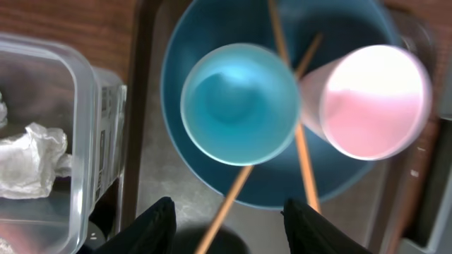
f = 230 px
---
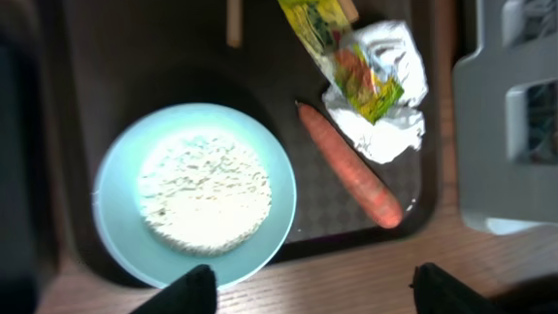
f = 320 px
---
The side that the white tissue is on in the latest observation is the right.
